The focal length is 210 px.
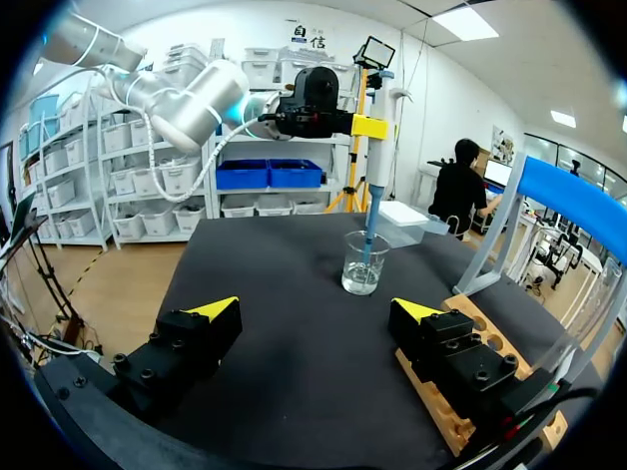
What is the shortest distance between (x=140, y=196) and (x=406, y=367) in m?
2.006

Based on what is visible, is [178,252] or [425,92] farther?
[425,92]

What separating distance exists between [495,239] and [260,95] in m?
0.481

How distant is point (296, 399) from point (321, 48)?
253.3 cm

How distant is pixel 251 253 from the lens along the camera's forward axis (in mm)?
392

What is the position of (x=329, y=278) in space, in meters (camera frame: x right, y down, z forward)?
(0.027, 0.073, 0.344)

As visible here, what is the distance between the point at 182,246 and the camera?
5.618ft

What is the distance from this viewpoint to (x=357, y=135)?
21.6cm

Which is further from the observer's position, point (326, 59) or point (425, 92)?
point (425, 92)

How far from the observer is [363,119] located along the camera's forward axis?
0.668 feet

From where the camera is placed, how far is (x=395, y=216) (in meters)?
0.443

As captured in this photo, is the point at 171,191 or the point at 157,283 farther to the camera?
the point at 171,191

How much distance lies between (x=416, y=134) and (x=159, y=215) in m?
3.029

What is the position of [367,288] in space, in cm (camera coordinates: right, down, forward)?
(8.2, 8.2, 30.5)

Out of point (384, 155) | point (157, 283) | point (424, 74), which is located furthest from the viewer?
point (424, 74)

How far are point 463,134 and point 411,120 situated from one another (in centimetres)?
117.4

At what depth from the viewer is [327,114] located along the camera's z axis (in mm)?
237

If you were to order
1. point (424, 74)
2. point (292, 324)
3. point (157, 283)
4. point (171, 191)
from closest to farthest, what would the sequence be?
point (292, 324) → point (157, 283) → point (171, 191) → point (424, 74)

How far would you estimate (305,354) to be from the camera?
8.44 inches

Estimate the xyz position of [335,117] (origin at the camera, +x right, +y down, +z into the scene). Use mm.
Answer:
(27, -142, 226)

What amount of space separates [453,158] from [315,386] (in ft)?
11.432

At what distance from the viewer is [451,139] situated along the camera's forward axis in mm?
2422

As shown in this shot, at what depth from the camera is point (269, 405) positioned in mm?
152
